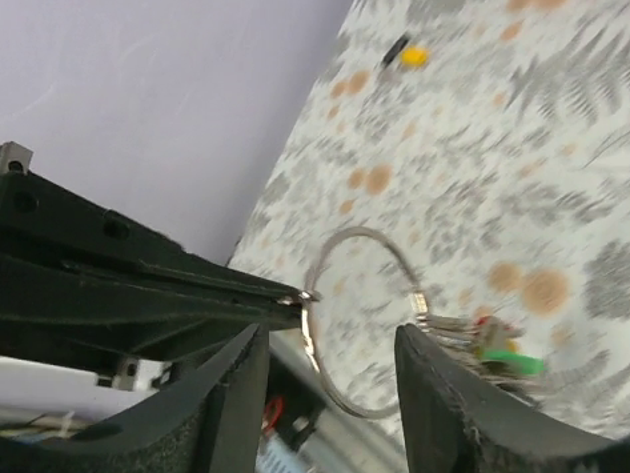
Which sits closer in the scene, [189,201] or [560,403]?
[560,403]

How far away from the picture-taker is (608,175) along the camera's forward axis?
16.21 inches

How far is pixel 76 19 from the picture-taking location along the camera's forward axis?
70.9 centimetres

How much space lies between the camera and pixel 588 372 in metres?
0.367

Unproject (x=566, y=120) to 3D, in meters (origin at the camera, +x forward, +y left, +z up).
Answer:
(0.459, -0.224, 0.103)

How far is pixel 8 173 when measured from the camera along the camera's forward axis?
0.190 meters

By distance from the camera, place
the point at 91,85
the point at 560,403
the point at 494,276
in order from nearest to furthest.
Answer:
the point at 560,403
the point at 494,276
the point at 91,85

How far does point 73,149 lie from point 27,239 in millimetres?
611

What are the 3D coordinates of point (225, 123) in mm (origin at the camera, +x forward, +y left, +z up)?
(845, 140, 178)

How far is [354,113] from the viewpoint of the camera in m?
0.714

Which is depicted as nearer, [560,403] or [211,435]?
[211,435]

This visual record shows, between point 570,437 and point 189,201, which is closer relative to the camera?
point 570,437

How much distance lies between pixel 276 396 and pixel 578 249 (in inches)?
14.69

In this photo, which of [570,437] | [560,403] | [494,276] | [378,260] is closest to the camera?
[570,437]

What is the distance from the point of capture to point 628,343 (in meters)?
0.354

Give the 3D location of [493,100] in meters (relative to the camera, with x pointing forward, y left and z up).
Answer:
(0.533, -0.182, 0.138)

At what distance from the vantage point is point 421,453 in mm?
104

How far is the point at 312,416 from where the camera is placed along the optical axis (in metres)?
0.559

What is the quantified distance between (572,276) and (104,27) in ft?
2.173

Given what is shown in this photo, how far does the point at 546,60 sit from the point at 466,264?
21.1 centimetres

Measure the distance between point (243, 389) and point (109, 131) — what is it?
28.94 inches

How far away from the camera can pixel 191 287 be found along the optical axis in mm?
211

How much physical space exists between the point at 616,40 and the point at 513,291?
9.31 inches
